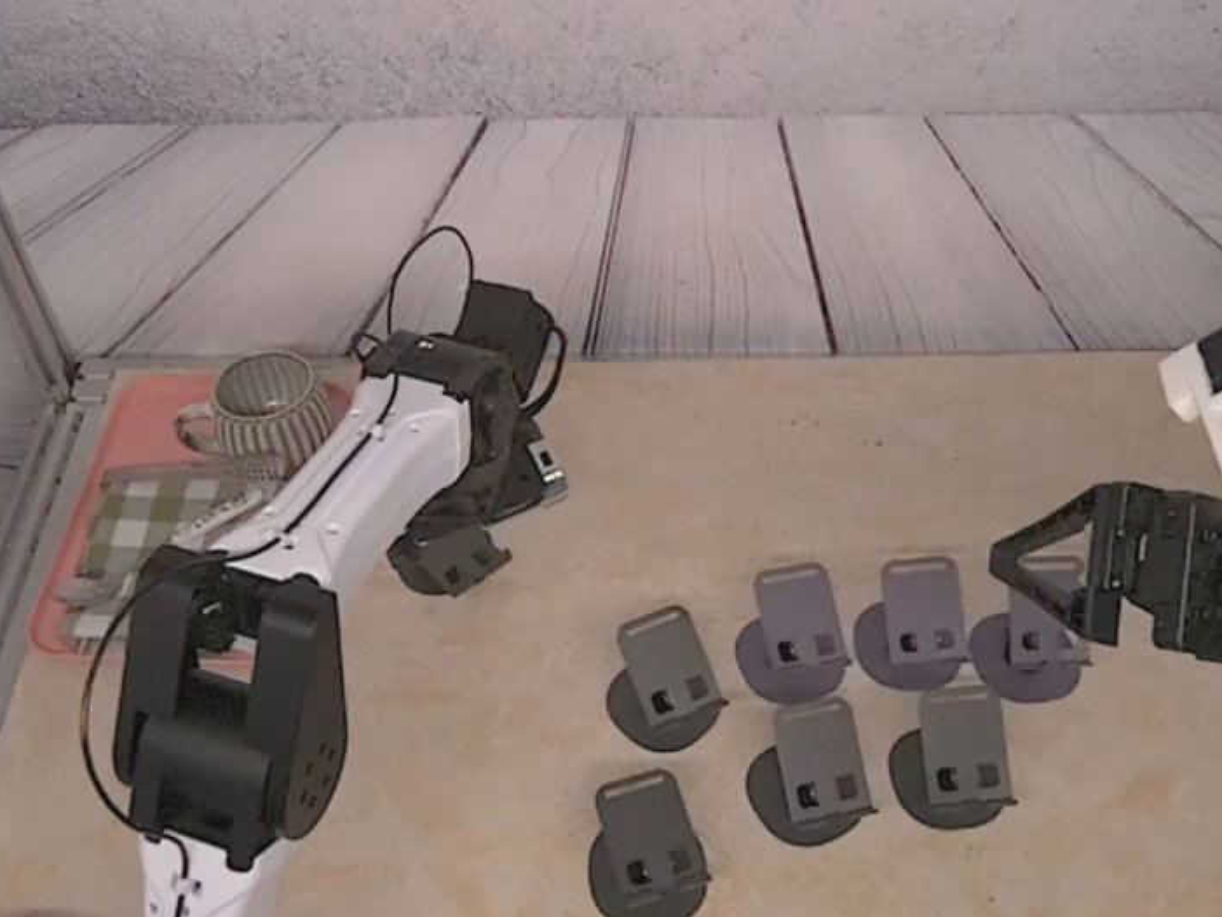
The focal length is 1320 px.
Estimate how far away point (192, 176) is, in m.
1.120
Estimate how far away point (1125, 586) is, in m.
0.535
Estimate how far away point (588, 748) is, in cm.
98.6
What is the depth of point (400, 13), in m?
1.013
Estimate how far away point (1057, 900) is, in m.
0.900
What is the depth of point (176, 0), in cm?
100.3
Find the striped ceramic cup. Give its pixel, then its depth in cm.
(258, 405), 118.0 cm
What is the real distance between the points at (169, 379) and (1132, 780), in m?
0.903
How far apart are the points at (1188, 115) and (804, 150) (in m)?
0.315
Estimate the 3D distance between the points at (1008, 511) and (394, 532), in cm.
62.4
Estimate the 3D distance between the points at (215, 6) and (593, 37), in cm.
29.0
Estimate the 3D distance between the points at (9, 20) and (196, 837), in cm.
70.2
